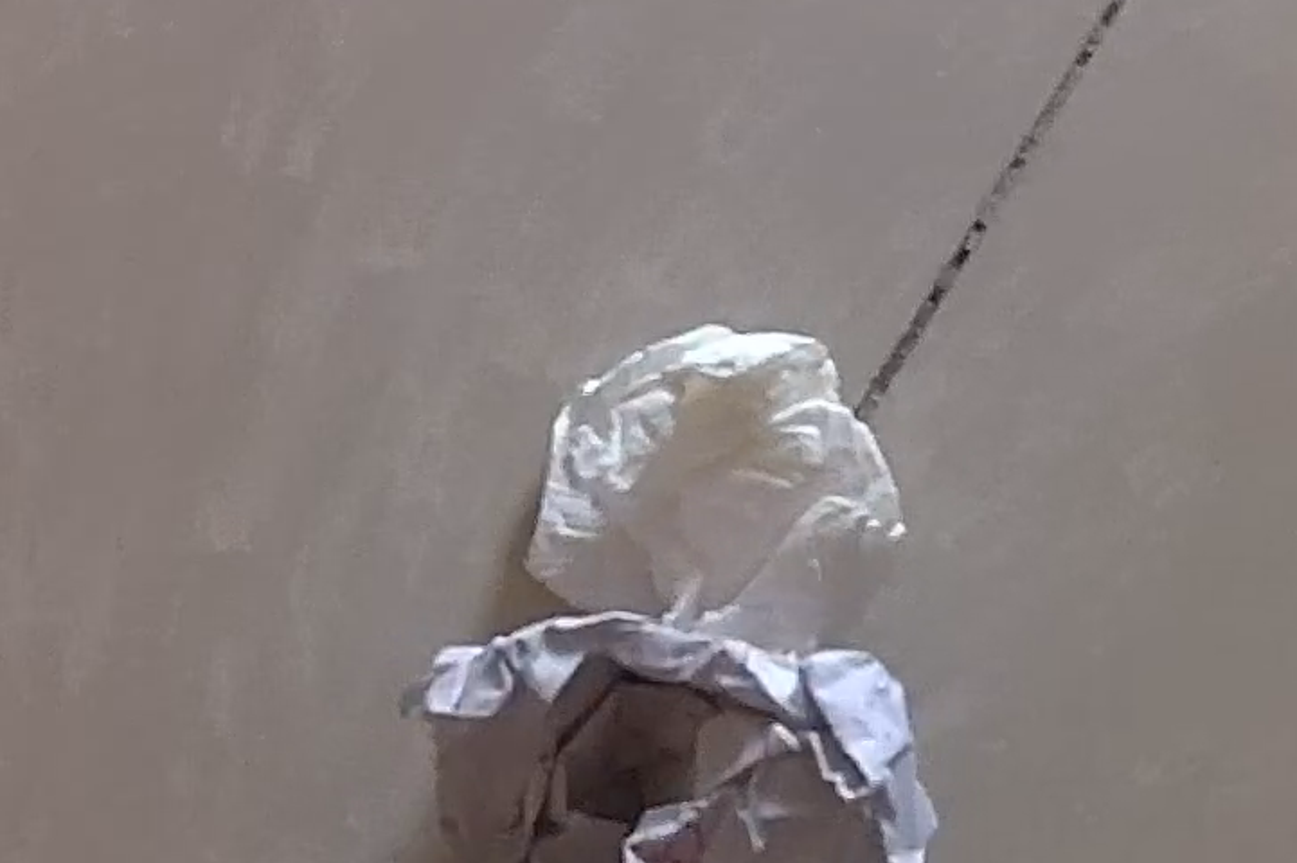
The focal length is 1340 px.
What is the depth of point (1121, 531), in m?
0.197
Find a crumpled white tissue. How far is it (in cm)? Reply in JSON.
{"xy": [718, 464], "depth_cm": 17.0}
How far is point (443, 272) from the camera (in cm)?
19.5
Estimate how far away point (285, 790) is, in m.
0.173
